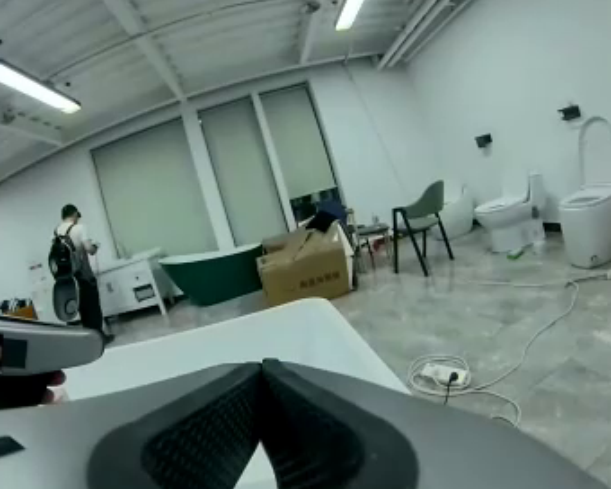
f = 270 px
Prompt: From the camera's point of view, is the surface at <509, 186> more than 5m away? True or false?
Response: False.

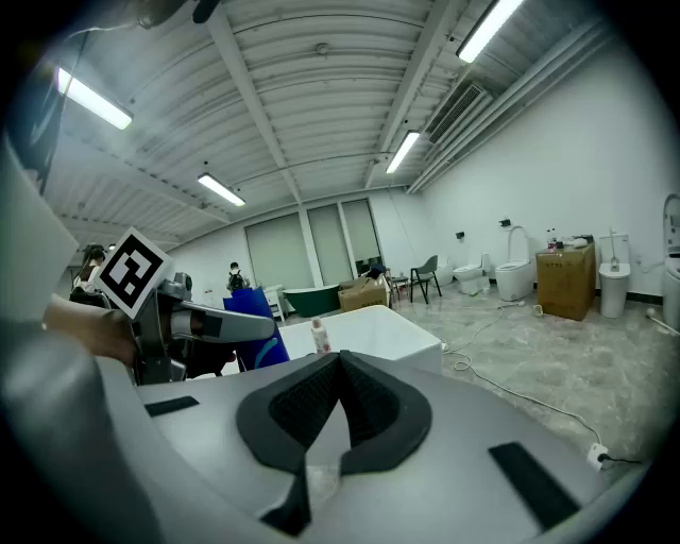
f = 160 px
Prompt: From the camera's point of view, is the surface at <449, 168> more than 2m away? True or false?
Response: True.

